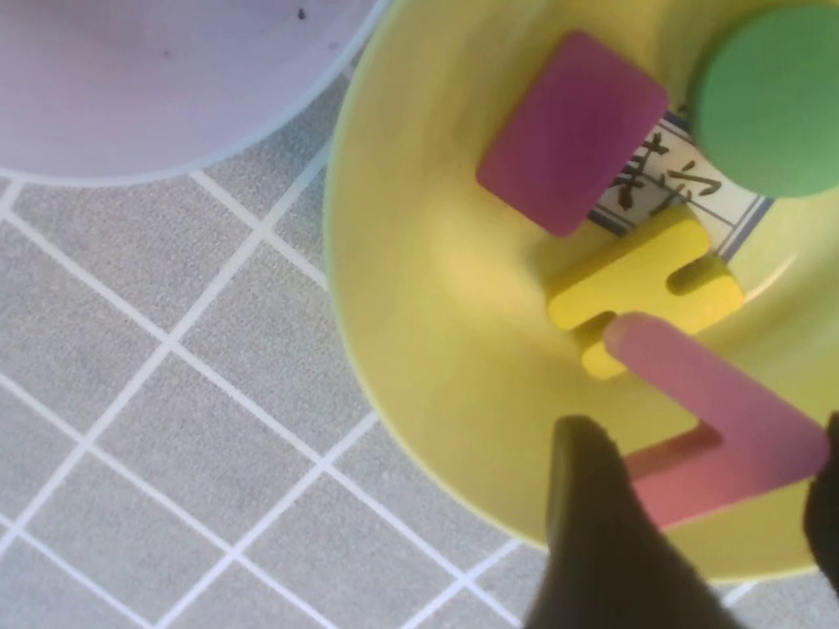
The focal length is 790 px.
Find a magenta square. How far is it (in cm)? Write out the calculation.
Position in the image: (573, 131)
Opposite edges: (521, 99), (620, 168)
Size in the image = sqrt((620 - 521)^2 + (168 - 99)^2) = 121 px
Physical size ≈ 2.3 cm
Depth = focal length * physical size / size in the image = 790 * 2.3 / 121 = 15.0 cm
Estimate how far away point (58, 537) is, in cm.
22.2
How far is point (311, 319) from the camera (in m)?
0.19
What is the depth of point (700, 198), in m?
0.16
